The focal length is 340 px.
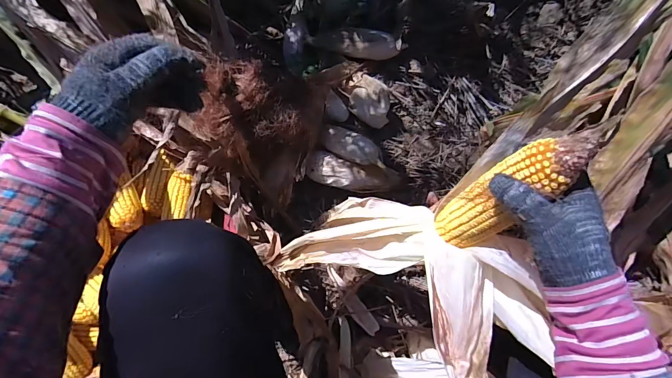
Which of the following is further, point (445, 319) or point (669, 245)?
point (669, 245)

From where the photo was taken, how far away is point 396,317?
745 mm

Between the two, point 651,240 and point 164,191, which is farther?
point 651,240

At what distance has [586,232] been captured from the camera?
31.7 cm

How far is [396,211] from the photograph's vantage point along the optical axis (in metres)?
0.50

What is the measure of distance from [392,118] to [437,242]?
39.9 cm

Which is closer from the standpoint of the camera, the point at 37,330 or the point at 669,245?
the point at 37,330

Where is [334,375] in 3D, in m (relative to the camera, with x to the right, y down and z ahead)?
(-0.003, 0.368, 0.680)

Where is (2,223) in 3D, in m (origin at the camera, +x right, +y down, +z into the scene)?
(-0.235, 0.024, 0.243)

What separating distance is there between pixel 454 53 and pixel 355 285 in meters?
0.58

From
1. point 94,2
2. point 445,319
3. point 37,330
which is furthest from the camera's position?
point 94,2

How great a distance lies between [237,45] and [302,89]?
0.18m

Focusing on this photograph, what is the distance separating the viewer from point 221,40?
685 mm

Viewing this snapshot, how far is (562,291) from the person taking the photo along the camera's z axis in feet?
1.07

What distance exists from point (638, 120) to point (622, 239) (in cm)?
34.3

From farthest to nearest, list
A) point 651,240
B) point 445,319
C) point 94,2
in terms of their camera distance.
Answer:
point 651,240 > point 94,2 > point 445,319

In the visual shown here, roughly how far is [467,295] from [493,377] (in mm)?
462

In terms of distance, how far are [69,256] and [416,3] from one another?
0.82m

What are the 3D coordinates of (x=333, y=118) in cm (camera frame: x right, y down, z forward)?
(-0.6, -15.2, 74.3)

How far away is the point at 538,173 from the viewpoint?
324mm

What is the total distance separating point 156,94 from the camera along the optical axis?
13.17 inches

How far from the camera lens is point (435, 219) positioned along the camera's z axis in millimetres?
462

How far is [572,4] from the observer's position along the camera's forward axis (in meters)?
0.83
